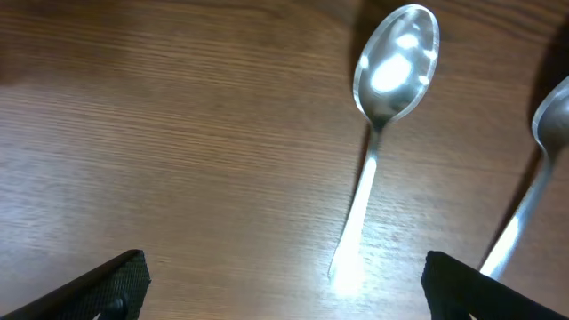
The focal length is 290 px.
1. how much up/down does the arm need to go, in the tool frame, to face the spoon at (x=397, y=59) straight on
1: 5.6 cm up 2: 5.6 cm down
1
2. Given the gripper's current pointing direction, how far ahead of the fingertips is the spoon at (x=397, y=59)?
1: 15.6 cm 2: 8.5 cm 3: 28.6 cm
2
3. How far is the long shiny metal handle at (x=348, y=245) from my fingertips?
1: 12.9 cm 2: 26.3 cm
1
4. Is the spoon at (x=397, y=59) left or right of the gripper, and by how much?
1: 5.9 cm right 2: 5.9 cm left
1
